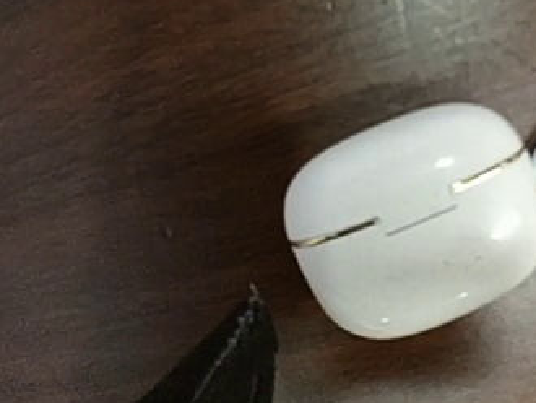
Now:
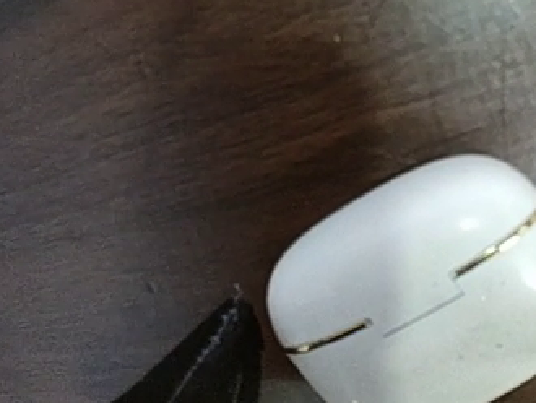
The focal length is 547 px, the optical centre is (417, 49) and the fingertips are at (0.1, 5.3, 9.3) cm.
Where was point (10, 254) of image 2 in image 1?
[27, 214]
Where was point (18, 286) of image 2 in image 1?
[35, 245]
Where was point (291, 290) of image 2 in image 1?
[311, 192]
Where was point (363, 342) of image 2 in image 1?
[368, 238]
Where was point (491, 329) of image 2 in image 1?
[474, 241]
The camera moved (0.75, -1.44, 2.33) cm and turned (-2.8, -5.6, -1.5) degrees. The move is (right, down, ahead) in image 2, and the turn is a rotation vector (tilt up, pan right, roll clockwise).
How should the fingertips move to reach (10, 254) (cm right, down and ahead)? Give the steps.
Match in image 1: (27, 214)
Lens distortion: too large to triangulate
Depth ≈ 9.8 cm
Right of the camera ≈ -9.5 cm
Down from the camera ≈ 4.8 cm
From the fingertips = (right, down, depth) - fingertips = (-9.5, 4.8, 9.8) - (0.1, 5.3, 9.3) = (-9.6, -0.5, 0.5) cm
If I closed now, would that point be between the fingertips? no
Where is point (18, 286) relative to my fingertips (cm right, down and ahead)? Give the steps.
Match in image 1: (35, 245)
Lens distortion: too large to triangulate
Depth ≈ 9.7 cm
Right of the camera ≈ -9.4 cm
Down from the camera ≈ 5.6 cm
From the fingertips = (right, down, depth) - fingertips = (-9.4, 5.6, 9.7) - (0.1, 5.3, 9.3) = (-9.5, 0.3, 0.4) cm
If I closed now, would that point be between the fingertips? no
